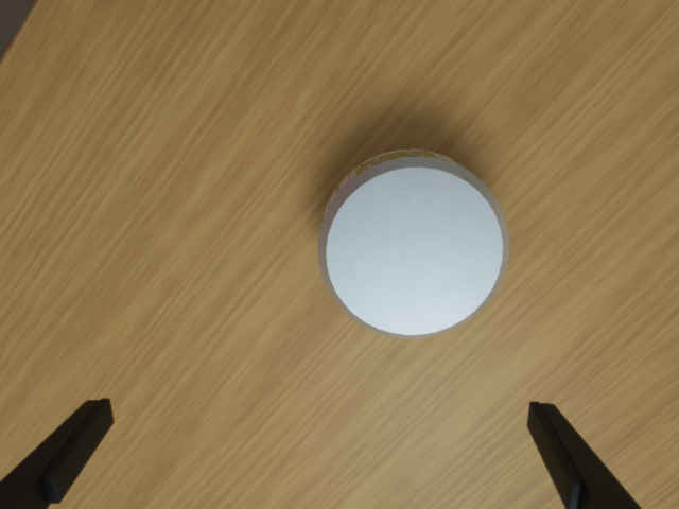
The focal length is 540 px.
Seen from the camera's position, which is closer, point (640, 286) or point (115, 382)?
point (640, 286)

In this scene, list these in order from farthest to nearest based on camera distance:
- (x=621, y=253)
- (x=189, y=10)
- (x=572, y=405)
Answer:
(x=572, y=405) > (x=621, y=253) > (x=189, y=10)

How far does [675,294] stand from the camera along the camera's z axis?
274 mm

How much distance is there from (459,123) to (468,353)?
12.0cm

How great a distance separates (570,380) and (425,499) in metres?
0.110

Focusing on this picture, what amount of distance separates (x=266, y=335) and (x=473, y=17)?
185 millimetres

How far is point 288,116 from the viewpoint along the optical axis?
254 mm

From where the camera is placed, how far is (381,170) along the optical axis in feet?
0.745

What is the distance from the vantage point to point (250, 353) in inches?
11.51

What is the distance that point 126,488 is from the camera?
0.322 m

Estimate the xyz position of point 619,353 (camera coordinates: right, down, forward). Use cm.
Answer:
(14.8, 5.2, 28.5)

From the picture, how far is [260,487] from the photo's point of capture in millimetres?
319

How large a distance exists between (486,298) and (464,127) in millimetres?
80

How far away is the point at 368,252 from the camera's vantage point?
236mm

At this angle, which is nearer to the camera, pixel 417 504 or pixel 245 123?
pixel 245 123

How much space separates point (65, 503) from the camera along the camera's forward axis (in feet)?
1.072

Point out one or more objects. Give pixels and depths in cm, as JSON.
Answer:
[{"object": "can", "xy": [412, 244], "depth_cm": 23.5}]

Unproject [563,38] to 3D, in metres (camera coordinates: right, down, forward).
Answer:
(0.100, -0.096, 0.240)
